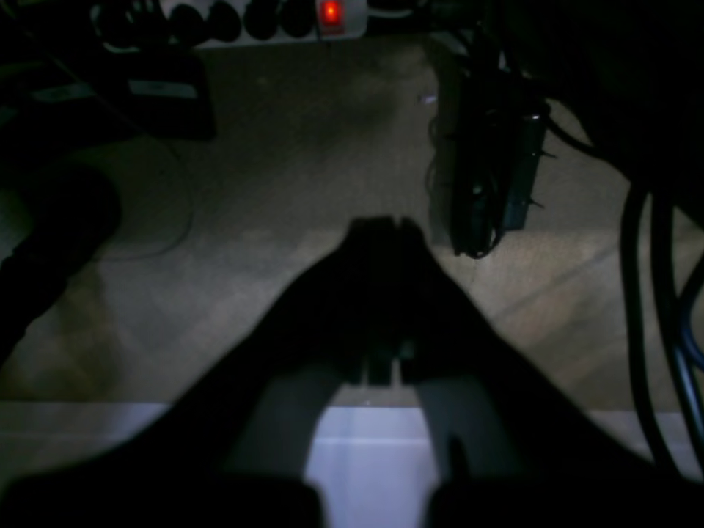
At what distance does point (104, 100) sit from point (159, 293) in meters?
0.433

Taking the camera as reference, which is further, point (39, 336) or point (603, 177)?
point (39, 336)

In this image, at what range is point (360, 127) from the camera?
606 mm

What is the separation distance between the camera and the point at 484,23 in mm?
439

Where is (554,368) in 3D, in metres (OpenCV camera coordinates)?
(0.519, 0.267, 0.984)

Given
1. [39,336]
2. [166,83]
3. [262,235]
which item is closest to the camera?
[166,83]

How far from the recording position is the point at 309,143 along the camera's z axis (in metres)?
0.630

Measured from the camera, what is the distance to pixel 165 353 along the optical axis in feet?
3.386

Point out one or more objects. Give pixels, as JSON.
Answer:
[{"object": "red light", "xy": [331, 12]}]

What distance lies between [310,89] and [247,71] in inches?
3.54

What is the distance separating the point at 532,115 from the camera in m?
0.517

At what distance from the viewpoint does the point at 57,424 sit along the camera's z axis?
1122 millimetres

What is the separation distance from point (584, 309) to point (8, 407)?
1.544m

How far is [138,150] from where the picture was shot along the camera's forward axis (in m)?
0.672

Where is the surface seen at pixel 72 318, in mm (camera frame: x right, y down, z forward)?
(-657, 129, 974)

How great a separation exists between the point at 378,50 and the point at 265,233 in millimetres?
372

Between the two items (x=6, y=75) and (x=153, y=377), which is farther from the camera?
(x=153, y=377)

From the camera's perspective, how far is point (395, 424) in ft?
3.407
